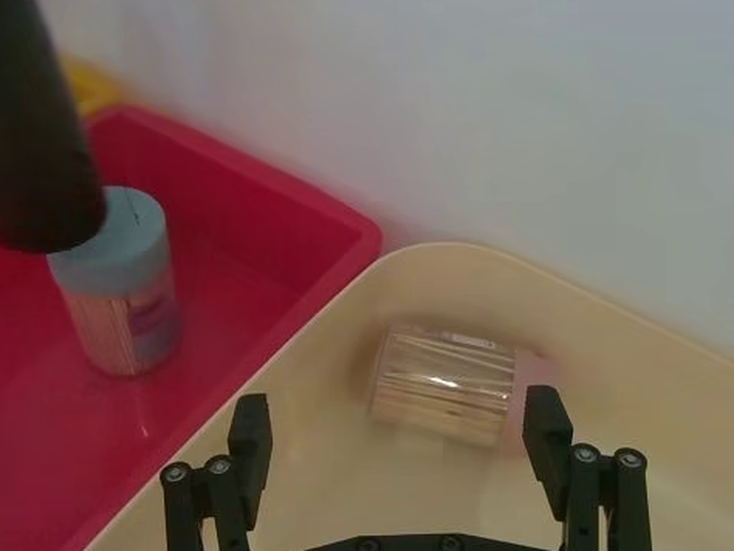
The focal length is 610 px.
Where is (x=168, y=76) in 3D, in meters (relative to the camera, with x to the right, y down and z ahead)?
(-0.110, -0.110, 0.336)

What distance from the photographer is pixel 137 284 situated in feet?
0.815

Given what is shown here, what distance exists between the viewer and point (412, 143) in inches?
11.13

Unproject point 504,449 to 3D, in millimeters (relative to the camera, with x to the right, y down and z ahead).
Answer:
(64, 81, 282)

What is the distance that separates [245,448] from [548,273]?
0.580 ft

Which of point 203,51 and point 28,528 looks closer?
point 28,528

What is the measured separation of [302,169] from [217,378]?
0.117m

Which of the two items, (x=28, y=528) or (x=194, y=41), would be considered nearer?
(x=28, y=528)

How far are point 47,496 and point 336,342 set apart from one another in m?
0.136

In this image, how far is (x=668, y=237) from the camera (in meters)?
0.240

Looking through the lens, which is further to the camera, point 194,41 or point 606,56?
point 194,41

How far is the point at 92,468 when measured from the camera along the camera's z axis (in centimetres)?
26.1

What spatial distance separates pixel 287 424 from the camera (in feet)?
0.842

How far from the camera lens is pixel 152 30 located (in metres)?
0.324

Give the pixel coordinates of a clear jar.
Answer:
(445, 386)

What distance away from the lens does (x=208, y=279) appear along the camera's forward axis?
33.4cm

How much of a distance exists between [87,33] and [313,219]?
183 millimetres

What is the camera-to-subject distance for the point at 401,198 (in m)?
0.302
